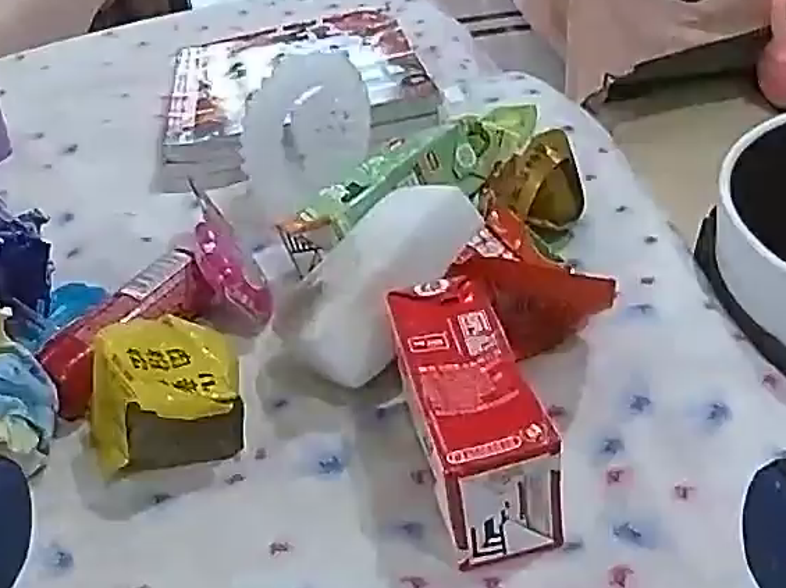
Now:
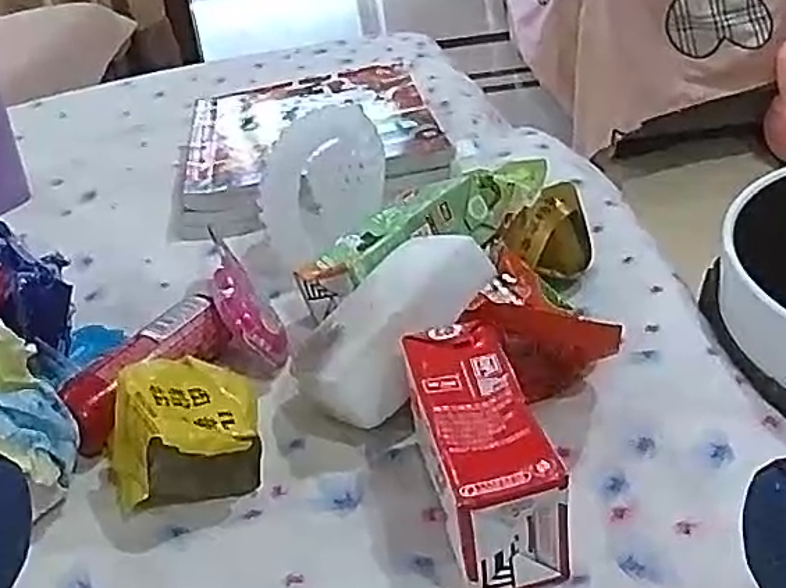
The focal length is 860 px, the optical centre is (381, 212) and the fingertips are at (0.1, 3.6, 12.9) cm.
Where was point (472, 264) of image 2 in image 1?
[459, 216]
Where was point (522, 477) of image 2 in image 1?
[512, 442]
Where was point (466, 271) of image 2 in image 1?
[453, 224]
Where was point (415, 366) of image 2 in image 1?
[401, 324]
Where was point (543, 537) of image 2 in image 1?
[534, 503]
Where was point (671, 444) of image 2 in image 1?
[667, 403]
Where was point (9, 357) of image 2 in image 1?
out of view
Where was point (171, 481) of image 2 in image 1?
[152, 446]
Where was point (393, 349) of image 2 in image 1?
[378, 306]
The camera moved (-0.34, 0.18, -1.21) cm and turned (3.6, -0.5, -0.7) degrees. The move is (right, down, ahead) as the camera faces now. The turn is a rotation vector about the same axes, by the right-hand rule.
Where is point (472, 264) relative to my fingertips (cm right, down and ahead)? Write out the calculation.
Match in image 1: (459, 216)
Lens distortion: small
Without the rotation = (459, 216) rotated by (-3.6, 0.5, 0.7) degrees = (466, 271)
Disparity in y = 271 - 264 = 7 px, too small to triangulate
Depth ≈ 31.8 cm
Right of the camera = (x - centre x) · depth / focal length = (472 - 381) · 31.8 / 860 = 3.4 cm
Down from the camera = (y - centre y) · depth / focal length = (264 - 212) · 31.8 / 860 = 1.9 cm
From the fingertips = (right, down, depth) - fingertips = (3.4, 1.9, 31.8) - (0.1, 3.6, 12.9) = (3.3, -1.7, 18.9) cm
Between the fingers? no
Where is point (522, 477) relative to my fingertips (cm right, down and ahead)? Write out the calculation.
Match in image 1: (512, 442)
Lens distortion: too large to triangulate
Depth ≈ 22.3 cm
Right of the camera ≈ 3.8 cm
Down from the camera ≈ 7.2 cm
From the fingertips = (right, down, depth) - fingertips = (3.8, 7.2, 22.3) - (0.1, 3.6, 12.9) = (3.7, 3.6, 9.4) cm
Between the fingers? no
